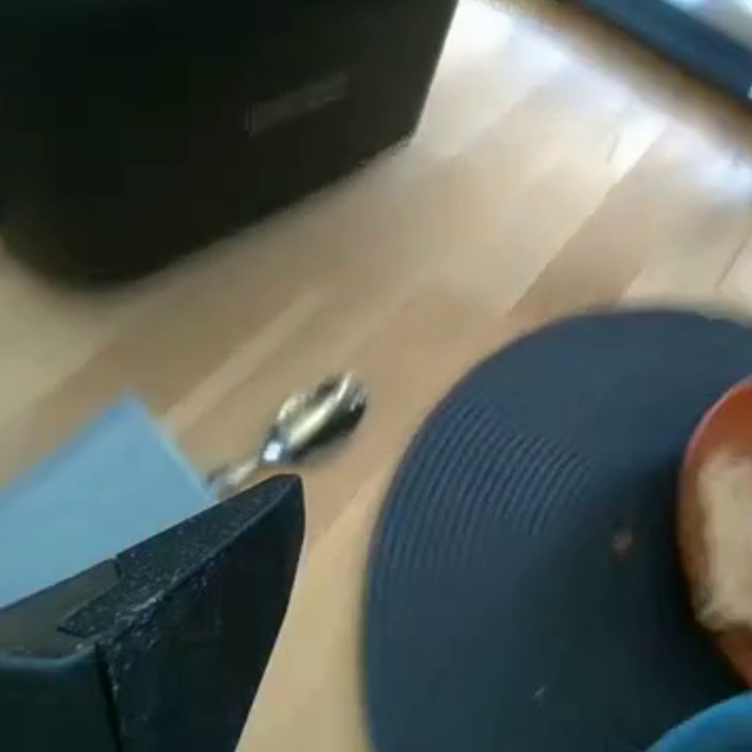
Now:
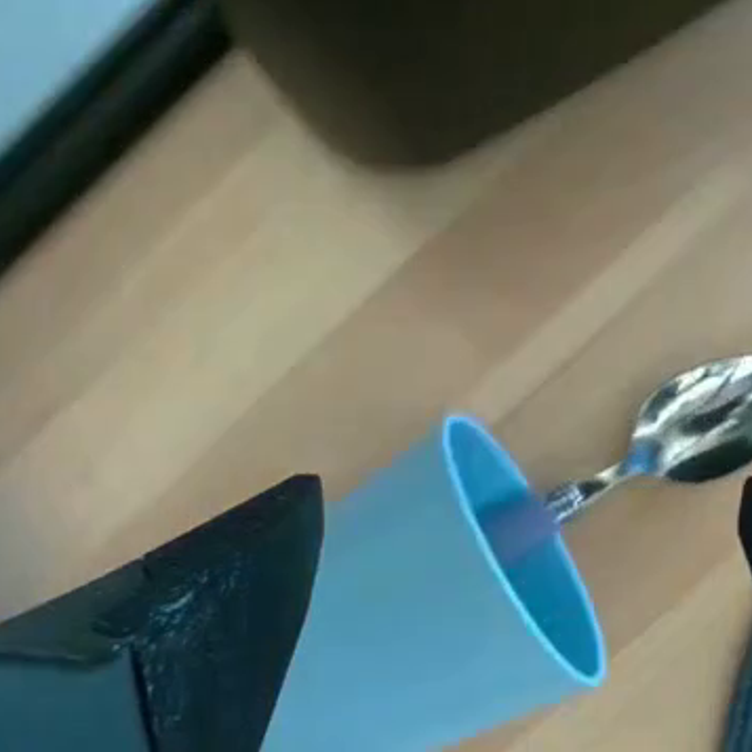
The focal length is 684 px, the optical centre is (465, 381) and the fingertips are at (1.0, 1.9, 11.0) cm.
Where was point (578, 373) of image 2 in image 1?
[226, 410]
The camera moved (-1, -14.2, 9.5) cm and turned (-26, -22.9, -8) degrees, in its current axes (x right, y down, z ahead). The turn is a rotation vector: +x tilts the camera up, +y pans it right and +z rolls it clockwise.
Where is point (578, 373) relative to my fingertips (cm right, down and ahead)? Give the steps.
In image 1: (226, 410)
Lens distortion: small
Without the rotation = (226, 410) rotated by (26, 22.9, 8) degrees = (525, 71)
Parallax in y = 71 - 373 = -302 px
Pixels from centre = 71 - 381 = -310 px
Depth = (focal length × move down - pixels from centre × move ahead) / parallax = (684 × (-14.2) - (-310) × 9.5) / (-302) = (-9712.8 - (-2945)) / (-302) = -6767.8 / (-302) = 22.4 cm
Right of the camera = (x - centre x) × depth / focal length = (578 - 465) × 22.4 / 684 = 3.7 cm
Down from the camera = (y - centre y) × depth / focal length = (373 - 381) × 22.4 / 684 = -0.3 cm
From the fingertips = (right, down, depth) - fingertips = (3.7, -0.3, 22.4) - (1.0, 1.9, 11.0) = (2.7, -2.2, 11.4) cm
Would closing now pinch that exact spot? no
